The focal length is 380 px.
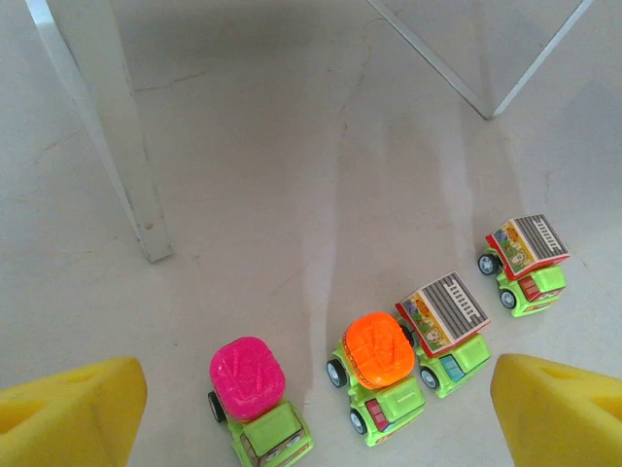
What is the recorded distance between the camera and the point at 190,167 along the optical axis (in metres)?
0.23

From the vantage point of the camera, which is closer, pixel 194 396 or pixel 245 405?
pixel 245 405

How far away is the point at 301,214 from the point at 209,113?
0.10 m

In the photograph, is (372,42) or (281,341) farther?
(372,42)

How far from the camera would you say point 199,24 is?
0.30 meters

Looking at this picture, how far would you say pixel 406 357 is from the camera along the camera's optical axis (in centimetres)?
15.9

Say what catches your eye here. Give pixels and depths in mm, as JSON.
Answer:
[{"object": "white shelf leg", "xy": [117, 146], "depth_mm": 123}, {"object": "pink-topped truck", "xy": [258, 399], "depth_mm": 141}, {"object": "orange-topped table truck", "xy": [379, 375], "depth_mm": 154}]

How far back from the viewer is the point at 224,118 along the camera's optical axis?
254 mm

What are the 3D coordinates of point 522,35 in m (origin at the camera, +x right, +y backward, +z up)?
(0.229, -0.411, 0.215)

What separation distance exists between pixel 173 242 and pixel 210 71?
5.60 inches

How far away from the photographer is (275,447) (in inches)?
5.45

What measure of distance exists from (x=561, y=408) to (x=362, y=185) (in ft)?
0.63

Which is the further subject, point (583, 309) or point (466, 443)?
point (583, 309)

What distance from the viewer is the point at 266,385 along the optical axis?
5.64 inches

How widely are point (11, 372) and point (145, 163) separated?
10.6 centimetres

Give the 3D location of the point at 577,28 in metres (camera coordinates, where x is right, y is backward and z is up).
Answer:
(0.317, -0.451, 0.243)

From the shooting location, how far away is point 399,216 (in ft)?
0.80

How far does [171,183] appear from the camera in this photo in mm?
219
